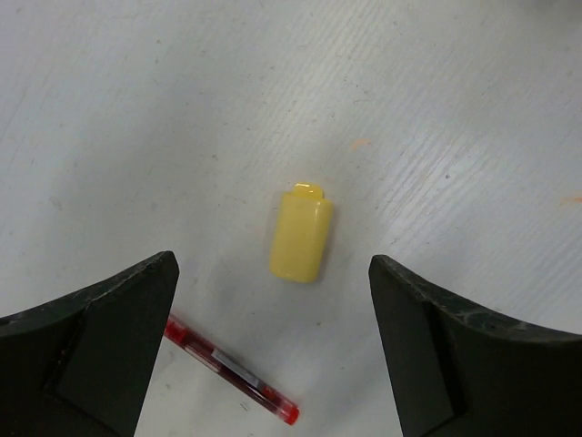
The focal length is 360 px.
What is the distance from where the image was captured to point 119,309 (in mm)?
102

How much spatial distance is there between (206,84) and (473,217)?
14.1cm

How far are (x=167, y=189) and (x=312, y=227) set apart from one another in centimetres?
7.6

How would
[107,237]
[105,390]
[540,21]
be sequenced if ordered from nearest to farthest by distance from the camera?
1. [105,390]
2. [540,21]
3. [107,237]

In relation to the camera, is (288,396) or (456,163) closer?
(456,163)

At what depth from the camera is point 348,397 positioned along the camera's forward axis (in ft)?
0.637

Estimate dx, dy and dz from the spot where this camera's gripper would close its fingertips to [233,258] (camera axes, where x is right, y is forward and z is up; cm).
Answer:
(-2.1, 3.4, -0.2)

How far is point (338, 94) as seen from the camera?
16.3 centimetres

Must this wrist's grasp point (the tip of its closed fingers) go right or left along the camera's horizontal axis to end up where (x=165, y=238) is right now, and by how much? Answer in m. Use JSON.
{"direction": "left", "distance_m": 0.056}

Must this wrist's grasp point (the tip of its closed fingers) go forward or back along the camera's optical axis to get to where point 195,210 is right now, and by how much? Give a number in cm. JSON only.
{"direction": "forward", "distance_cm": 3.1}

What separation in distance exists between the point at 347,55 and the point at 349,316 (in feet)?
0.413

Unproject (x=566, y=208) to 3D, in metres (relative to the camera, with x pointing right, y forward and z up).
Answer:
(0.132, 0.164, 0.006)

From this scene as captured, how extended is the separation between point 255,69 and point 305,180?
5.6cm

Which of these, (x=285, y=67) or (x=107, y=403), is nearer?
(x=107, y=403)

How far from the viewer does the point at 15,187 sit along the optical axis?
0.612 ft

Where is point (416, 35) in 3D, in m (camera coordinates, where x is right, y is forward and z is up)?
(0.058, 0.156, 0.082)

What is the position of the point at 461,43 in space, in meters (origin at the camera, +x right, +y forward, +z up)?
(0.078, 0.155, 0.078)

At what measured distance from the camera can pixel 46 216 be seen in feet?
0.618

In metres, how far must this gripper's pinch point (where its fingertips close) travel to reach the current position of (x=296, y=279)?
0.024

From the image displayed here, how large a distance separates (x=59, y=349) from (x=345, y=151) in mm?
135

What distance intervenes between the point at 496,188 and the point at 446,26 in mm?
76

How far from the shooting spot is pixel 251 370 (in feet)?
0.643

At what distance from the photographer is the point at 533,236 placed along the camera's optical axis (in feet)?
0.552

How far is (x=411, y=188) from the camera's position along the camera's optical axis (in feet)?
0.554

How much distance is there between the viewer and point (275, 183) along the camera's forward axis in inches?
6.86

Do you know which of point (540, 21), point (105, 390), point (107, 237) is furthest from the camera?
point (107, 237)

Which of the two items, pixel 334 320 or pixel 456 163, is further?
pixel 334 320
